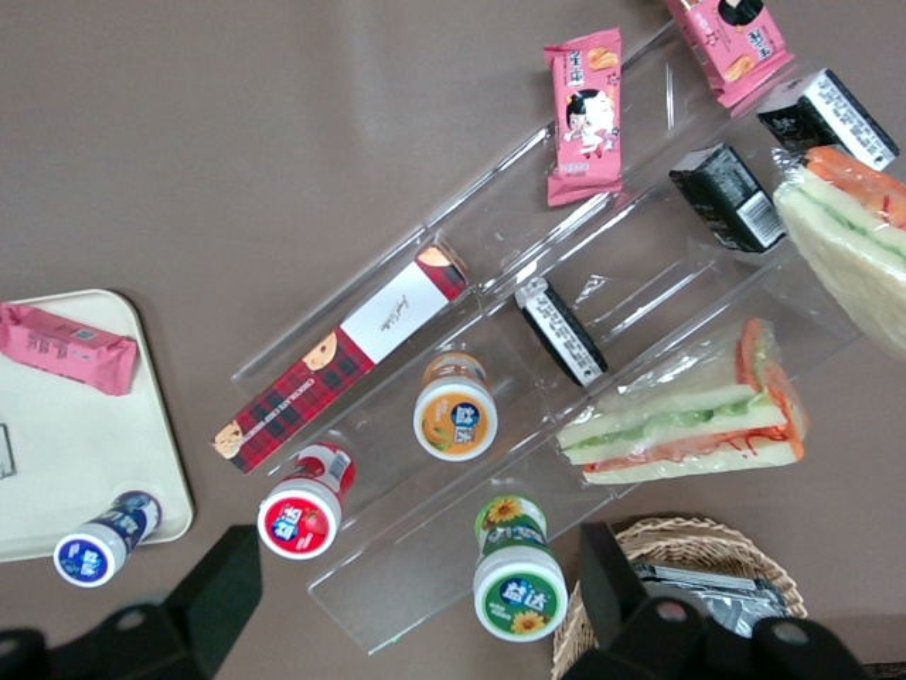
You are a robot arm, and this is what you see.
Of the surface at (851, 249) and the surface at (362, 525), the surface at (851, 249) is higher.
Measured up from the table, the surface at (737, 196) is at 14.4 cm.
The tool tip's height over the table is 36.6 cm.
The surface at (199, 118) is 0.0 cm above the table.
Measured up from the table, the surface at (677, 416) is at 22.4 cm.
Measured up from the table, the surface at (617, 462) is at 18.5 cm.
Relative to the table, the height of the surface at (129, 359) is 1.9 cm.
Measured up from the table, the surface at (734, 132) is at 6.1 cm.
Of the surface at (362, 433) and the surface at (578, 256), the surface at (362, 433) is higher.
